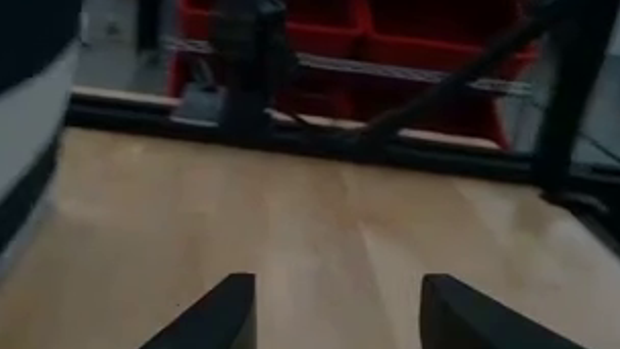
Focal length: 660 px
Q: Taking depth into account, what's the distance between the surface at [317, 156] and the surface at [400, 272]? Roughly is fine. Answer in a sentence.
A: A string stretched from the surface at [317, 156] to the surface at [400, 272] would measure 27 centimetres.
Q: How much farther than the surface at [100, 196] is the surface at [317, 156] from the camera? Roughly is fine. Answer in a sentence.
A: The distance from the camera to the surface at [317, 156] exceeds that to the surface at [100, 196] by 20 centimetres.
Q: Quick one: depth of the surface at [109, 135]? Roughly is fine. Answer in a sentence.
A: Judging by eye, the surface at [109, 135] is 72 centimetres from the camera.
